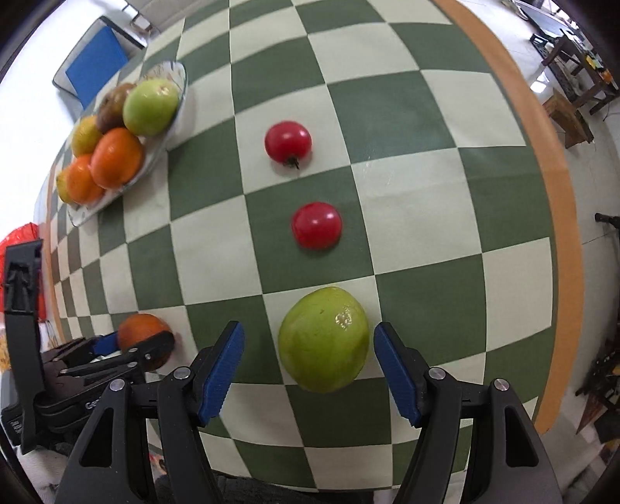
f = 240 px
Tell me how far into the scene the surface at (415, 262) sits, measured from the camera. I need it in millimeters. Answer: Relative to the camera, the surface at (415, 262) sits at a depth of 143 millimeters.
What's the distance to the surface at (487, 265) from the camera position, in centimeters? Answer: In camera coordinates, the surface at (487, 265) has a depth of 13.0 centimeters.
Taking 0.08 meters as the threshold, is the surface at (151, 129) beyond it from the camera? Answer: yep
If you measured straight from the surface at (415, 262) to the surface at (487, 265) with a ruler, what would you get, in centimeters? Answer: The real-world distance between the surface at (415, 262) and the surface at (487, 265) is approximately 5.5 centimeters.
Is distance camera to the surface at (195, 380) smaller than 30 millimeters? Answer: nope
